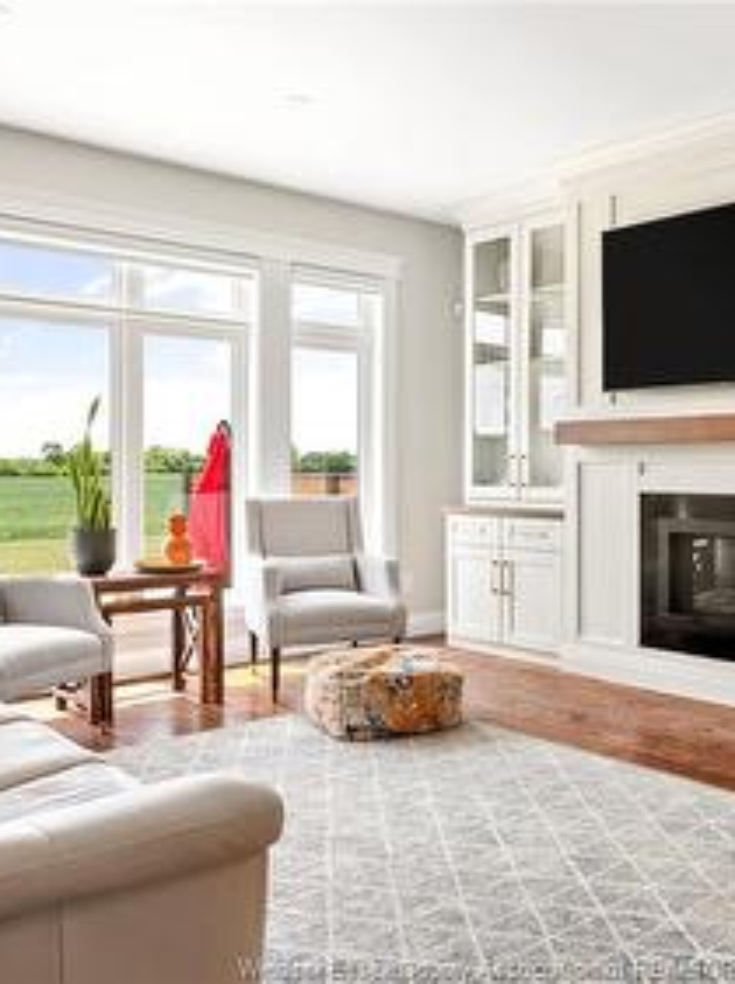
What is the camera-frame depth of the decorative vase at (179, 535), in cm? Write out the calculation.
Opposite edges: (176, 511), (178, 566)
Real span parallel to the image plane: about 25.6 cm
Span in the image = sqrt((178 - 176)^2 + (566 - 511)^2) = 55 px
Focal length: about 990 px
Distance from the camera = focal length * real span / span in the image = 990 * 25.6 / 55 = 460.8 cm
